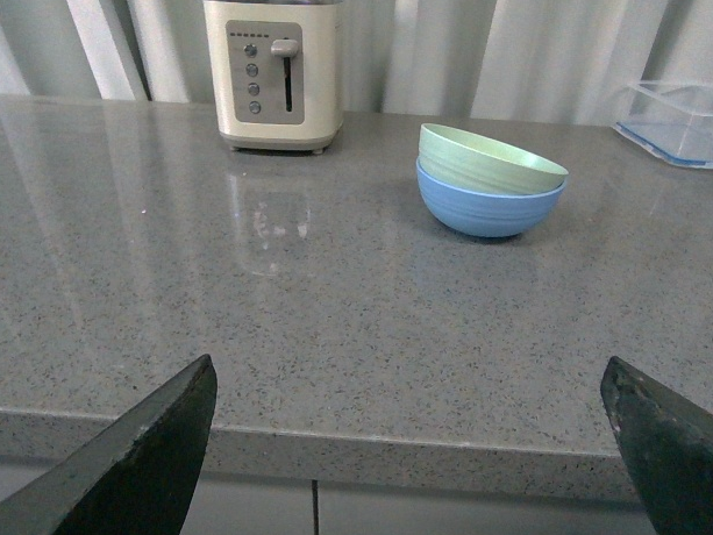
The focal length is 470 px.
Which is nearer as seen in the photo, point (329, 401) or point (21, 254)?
point (329, 401)

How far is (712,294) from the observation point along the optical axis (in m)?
0.358

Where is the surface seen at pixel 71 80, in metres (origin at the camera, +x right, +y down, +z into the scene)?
(-0.510, -0.335, 0.836)

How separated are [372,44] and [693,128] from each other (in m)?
0.487

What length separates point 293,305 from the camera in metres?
0.329

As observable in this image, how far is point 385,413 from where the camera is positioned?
24.9 centimetres

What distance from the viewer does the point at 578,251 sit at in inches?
16.08

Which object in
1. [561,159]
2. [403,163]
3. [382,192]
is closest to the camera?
[382,192]

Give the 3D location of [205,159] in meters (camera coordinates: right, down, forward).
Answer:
(-0.186, -0.133, 0.576)

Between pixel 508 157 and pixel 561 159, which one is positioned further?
pixel 561 159

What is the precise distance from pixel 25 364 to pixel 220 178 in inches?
11.89

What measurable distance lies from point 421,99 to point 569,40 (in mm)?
246

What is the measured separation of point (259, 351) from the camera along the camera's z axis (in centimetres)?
28.7

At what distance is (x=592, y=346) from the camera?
30.1 centimetres

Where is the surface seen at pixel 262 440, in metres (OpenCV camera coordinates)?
(-0.049, 0.090, 0.240)

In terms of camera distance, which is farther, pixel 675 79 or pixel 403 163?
pixel 675 79

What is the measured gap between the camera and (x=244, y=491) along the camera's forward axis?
10.26 inches

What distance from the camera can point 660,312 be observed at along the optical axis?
13.22 inches

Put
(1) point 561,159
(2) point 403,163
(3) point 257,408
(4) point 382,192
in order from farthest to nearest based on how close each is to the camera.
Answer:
(1) point 561,159, (2) point 403,163, (4) point 382,192, (3) point 257,408

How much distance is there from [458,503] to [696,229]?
390 mm

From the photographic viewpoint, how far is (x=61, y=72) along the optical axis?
82.9 cm

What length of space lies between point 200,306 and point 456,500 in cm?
20.6

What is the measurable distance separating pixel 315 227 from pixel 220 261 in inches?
3.78
